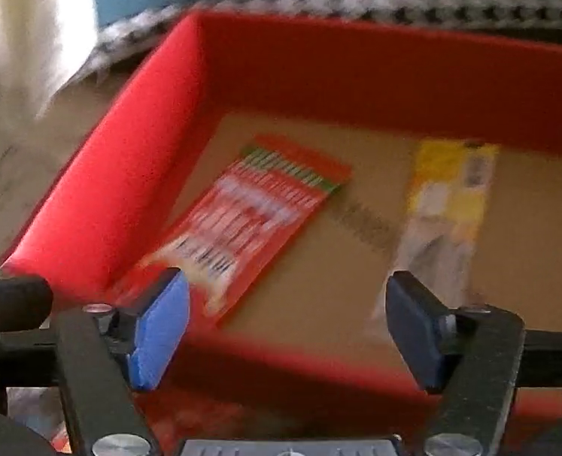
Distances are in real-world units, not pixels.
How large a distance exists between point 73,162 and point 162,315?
147mm

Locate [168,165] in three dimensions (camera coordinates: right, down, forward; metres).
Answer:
(-0.063, -0.034, 0.311)

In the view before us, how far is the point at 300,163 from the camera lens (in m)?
0.301

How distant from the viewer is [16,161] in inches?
13.68

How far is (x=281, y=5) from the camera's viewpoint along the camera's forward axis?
11.42 inches

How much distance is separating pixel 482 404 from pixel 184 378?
17.8cm

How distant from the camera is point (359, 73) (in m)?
0.296

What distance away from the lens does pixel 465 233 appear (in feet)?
0.859

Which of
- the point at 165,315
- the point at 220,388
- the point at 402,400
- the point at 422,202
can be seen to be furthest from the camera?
the point at 422,202

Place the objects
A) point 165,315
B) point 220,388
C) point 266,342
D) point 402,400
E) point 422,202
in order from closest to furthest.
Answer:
point 165,315
point 402,400
point 220,388
point 266,342
point 422,202

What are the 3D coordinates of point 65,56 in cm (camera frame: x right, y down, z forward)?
(-11.6, -8.9, 27.5)

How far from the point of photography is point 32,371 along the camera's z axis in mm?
89

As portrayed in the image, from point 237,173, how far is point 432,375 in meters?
0.217

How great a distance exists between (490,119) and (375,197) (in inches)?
3.07

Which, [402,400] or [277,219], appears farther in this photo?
[277,219]

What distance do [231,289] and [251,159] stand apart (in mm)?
81

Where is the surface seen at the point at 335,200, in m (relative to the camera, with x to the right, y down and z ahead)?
(0.028, -0.014, 0.292)

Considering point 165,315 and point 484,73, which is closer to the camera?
point 165,315

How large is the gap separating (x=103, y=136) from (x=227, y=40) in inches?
3.93

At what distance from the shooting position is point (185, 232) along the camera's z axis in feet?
0.923

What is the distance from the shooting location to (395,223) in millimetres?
279

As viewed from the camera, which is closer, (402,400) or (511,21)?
(402,400)

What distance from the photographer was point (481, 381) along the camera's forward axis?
7.4 centimetres
